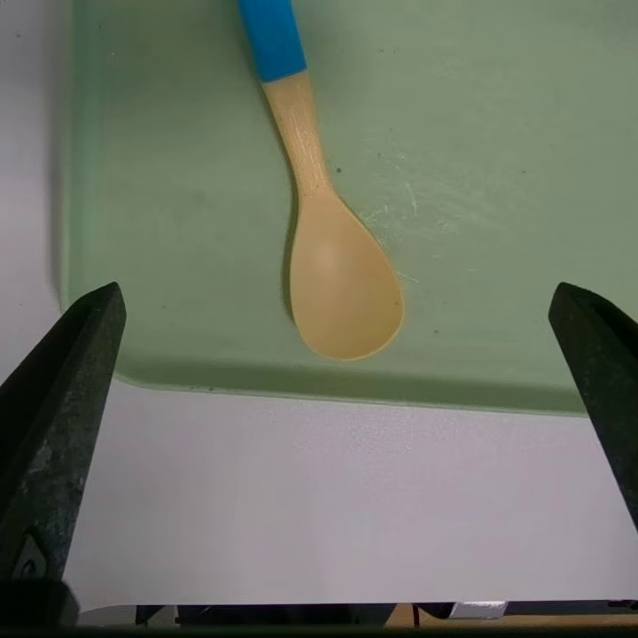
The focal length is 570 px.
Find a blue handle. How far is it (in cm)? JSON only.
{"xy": [281, 67], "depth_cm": 16.9}
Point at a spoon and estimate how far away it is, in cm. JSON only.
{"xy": [348, 308], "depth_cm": 21.8}
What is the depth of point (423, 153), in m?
0.199
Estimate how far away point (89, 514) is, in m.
0.258
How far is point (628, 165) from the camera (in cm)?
21.1
